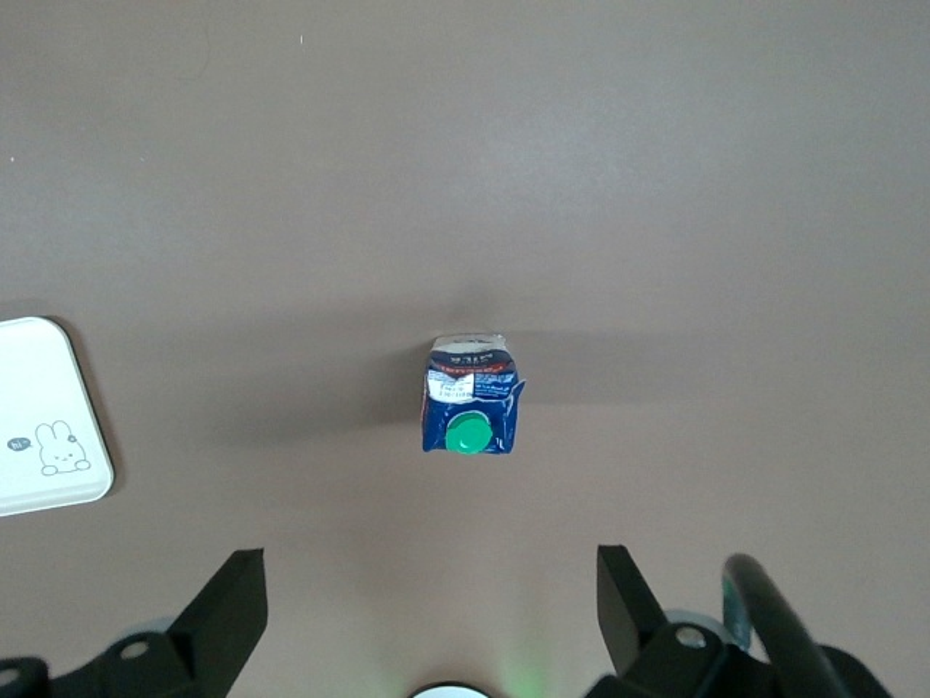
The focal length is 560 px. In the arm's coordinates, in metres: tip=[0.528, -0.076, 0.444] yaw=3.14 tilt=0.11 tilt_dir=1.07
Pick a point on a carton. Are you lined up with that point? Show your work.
Carton: at (471, 397)
Where the gripper would land: (475, 319)
Gap right in the picture ≈ 0.003 m
Gap up in the picture ≈ -0.026 m
Picture right, in the arm's axes = (cos(yaw), sin(yaw)) = (cos(3.14), sin(3.14)) = (-1.000, 0.002)
Picture up, in the arm's axes = (-sin(yaw), cos(yaw)) = (-0.002, -1.000)
Move = gap right * picture right + gap up * picture up = 0.003 * (-1.000, 0.002) + (-0.026) * (-0.002, -1.000) = (-0.003, 0.026) m
Target = tip + move = (0.528, -0.076) + (-0.003, 0.026) = (0.525, -0.050) m
Length of the move = sqrt((-0.003)^2 + 0.026^2) = 0.026 m
Lined up (within 0.02 m)? 0.026 >= 0.02, so no
